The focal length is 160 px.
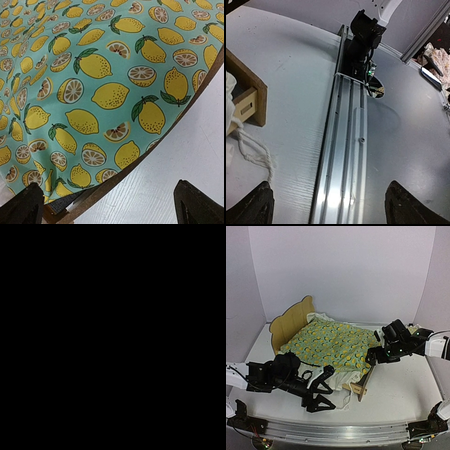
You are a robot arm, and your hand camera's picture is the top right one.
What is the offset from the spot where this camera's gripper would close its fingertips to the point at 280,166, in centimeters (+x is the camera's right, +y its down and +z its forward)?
(-9.1, 4.1, 15.3)

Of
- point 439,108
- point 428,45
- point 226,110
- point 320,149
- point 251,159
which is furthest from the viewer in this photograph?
point 428,45

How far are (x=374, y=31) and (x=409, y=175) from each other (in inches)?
14.02

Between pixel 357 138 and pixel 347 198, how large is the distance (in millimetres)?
126

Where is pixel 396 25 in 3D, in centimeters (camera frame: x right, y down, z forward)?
(23.6, -34.2, 54.3)

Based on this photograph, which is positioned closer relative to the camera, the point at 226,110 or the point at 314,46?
the point at 226,110

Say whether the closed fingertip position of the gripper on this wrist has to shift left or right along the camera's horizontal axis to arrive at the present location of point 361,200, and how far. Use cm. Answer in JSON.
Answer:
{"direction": "right", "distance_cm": 4.8}

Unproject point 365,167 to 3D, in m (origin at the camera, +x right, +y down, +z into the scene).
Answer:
(0.055, 0.109, 0.297)

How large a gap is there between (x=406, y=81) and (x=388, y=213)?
0.554m

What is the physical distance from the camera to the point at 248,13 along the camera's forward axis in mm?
434

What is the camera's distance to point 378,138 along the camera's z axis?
1.162ft

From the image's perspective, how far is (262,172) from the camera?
0.229 m

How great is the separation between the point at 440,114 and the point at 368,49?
0.400 meters

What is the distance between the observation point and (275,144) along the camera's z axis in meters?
0.265

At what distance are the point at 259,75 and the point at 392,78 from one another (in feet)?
1.374

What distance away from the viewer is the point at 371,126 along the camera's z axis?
1.194ft

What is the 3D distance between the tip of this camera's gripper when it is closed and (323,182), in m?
0.176

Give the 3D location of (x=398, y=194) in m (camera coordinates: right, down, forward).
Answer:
(0.034, 0.046, 0.077)

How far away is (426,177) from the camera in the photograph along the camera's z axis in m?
0.351

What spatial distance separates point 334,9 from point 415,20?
32.1cm

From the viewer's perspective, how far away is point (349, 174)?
0.278 meters

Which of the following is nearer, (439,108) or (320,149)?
(320,149)

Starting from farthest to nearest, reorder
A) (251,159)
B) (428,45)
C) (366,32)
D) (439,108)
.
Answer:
(428,45) → (439,108) → (366,32) → (251,159)

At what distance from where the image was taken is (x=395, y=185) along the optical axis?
0.282 ft

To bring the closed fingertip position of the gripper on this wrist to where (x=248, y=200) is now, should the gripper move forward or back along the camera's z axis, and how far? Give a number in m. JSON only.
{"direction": "back", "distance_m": 0.029}

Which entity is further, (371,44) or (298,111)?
(371,44)

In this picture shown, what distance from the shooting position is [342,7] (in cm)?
50.6
